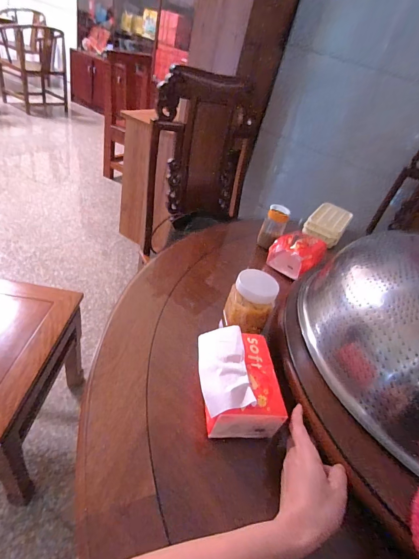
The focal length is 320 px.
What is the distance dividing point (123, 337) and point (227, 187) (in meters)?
0.922

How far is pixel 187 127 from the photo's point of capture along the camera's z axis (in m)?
1.076

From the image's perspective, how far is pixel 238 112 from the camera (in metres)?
1.117

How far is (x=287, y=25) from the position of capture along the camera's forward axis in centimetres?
139.9

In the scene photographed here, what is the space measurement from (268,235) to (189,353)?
42.6 centimetres

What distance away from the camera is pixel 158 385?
44.6 centimetres

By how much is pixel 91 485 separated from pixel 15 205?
2268 millimetres

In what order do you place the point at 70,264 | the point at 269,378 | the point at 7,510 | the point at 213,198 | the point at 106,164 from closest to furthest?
1. the point at 269,378
2. the point at 7,510
3. the point at 213,198
4. the point at 70,264
5. the point at 106,164

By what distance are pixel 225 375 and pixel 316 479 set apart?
14.3 centimetres

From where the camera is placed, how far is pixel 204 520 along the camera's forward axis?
34.0cm

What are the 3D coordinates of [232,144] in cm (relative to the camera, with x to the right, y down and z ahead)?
(8.7, -50.5, 118.3)

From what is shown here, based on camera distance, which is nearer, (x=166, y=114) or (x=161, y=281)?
(x=161, y=281)

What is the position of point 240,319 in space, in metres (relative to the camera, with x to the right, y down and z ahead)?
(0.052, 0.066, 0.520)

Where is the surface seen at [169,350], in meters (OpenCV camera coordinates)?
(-0.063, 0.112, 0.498)

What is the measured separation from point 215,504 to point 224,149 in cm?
109.4

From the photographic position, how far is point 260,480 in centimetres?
39.5

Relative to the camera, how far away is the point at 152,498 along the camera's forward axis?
34.2 centimetres

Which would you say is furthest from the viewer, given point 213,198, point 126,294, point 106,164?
point 106,164

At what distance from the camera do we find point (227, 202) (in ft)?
4.218

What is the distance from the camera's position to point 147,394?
0.432 meters

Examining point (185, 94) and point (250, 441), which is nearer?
point (250, 441)

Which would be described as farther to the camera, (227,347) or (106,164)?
(106,164)

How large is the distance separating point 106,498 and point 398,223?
58.98 inches
